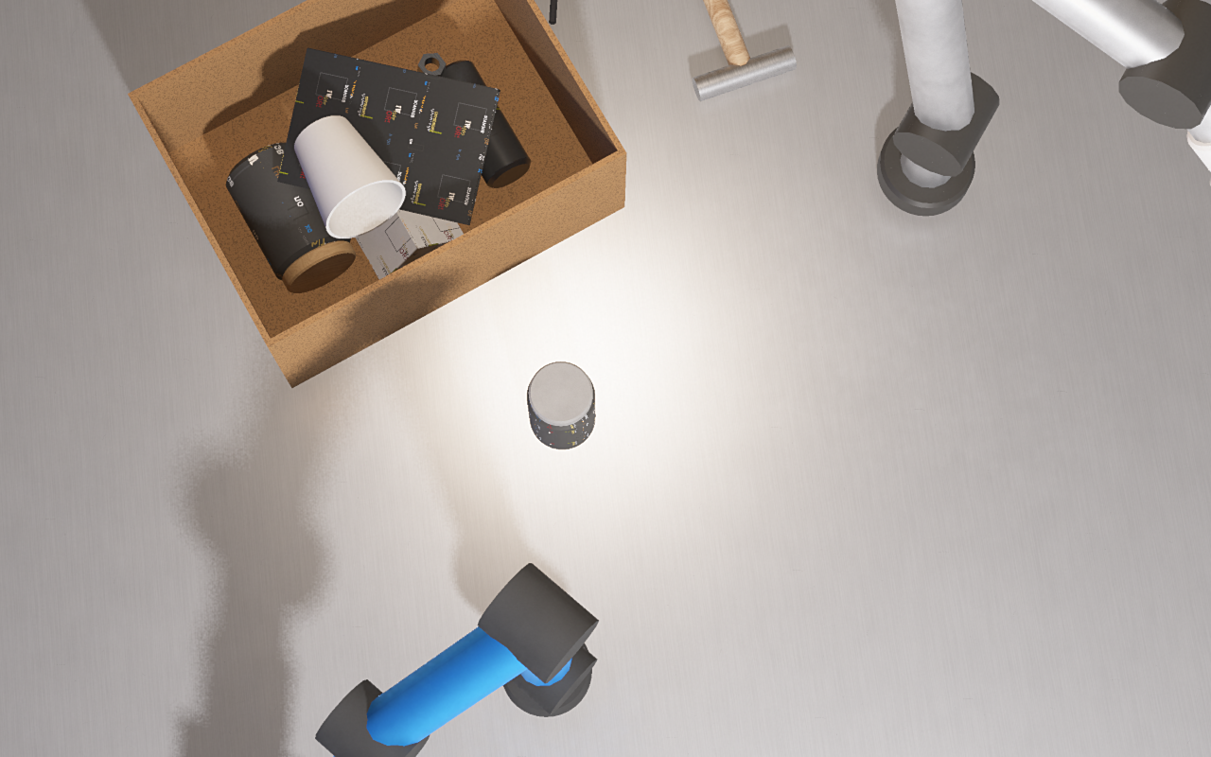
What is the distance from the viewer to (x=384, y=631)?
220.1 centimetres

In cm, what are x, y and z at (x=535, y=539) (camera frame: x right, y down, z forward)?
(-7.2, 16.5, 222.4)

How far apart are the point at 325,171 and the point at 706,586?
56.6cm

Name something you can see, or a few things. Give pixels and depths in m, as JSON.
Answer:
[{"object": "cup", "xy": [346, 178], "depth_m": 2.104}, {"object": "book", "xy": [401, 128], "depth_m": 2.189}]

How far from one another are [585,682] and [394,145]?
572 millimetres

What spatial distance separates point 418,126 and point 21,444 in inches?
20.85

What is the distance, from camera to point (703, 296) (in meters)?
2.286

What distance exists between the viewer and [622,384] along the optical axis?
7.424 ft

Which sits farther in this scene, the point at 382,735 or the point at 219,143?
the point at 219,143

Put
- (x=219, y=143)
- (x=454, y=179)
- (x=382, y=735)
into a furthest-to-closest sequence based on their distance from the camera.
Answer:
(x=219, y=143), (x=454, y=179), (x=382, y=735)

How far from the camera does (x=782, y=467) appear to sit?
7.356 ft

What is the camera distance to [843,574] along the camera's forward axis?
7.270 feet

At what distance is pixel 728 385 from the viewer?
2263 mm

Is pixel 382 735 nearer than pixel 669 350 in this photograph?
Yes

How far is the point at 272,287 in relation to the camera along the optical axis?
7.493ft

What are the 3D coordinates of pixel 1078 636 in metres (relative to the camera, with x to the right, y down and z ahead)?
(0.479, 0.261, 2.201)

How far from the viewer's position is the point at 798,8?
2.363 m

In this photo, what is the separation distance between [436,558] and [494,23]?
1.930 feet
